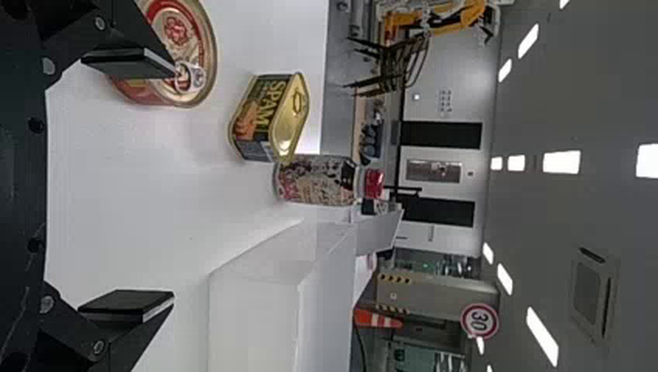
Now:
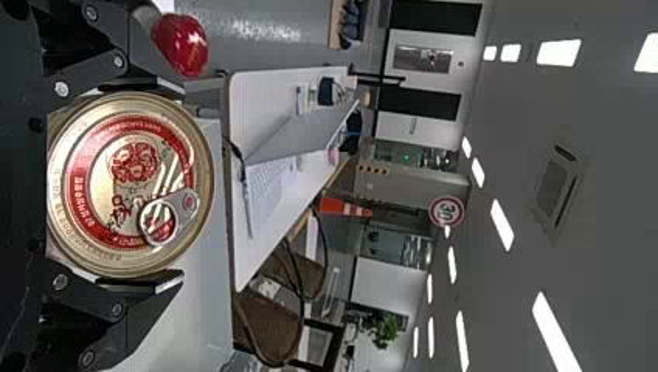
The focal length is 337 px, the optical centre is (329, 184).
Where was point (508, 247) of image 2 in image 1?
[554, 362]
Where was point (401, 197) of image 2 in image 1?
[427, 307]
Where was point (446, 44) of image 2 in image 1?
[453, 157]
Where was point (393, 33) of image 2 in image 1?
[404, 149]
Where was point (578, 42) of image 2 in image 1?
[577, 153]
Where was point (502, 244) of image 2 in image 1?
[546, 358]
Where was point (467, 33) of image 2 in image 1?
[473, 147]
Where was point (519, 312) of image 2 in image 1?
out of view
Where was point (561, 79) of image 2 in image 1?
[569, 186]
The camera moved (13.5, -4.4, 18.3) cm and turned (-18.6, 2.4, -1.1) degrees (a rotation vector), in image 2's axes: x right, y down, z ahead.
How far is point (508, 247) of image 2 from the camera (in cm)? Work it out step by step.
In image 1: (554, 362)
Lens distortion: small
With the camera's turn undone = (554, 362) rotated by (18.6, -2.4, 1.1) degrees = (510, 240)
Disparity in y = 240 - 247 = -7 px, too small to triangulate
Estimated depth ~ 440.3 cm
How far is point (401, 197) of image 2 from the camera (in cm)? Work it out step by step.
In image 1: (427, 307)
Lens distortion: small
With the camera's turn undone = (427, 307) rotated by (18.6, -2.4, 1.1) degrees = (405, 193)
Disparity in x = 405 - 401 = 4 px, too small to triangulate
Estimated depth ~ 750.4 cm
